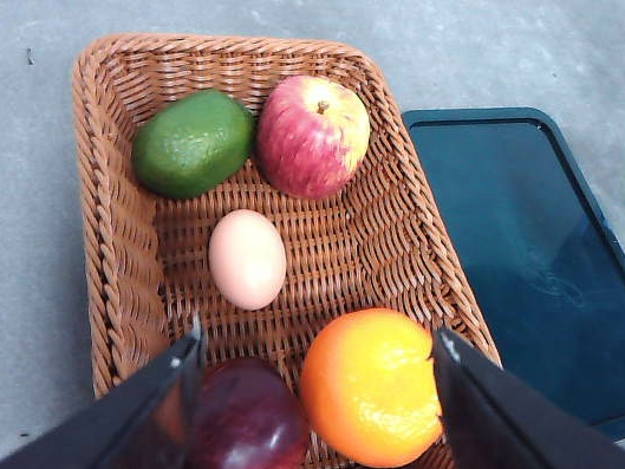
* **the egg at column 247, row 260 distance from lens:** 29.7 cm
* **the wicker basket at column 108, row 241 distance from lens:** 26.4 cm
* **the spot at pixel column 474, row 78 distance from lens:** 49.8 cm
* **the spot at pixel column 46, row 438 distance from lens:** 8.3 cm
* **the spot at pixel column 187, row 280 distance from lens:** 32.1 cm
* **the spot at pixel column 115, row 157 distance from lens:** 30.2 cm
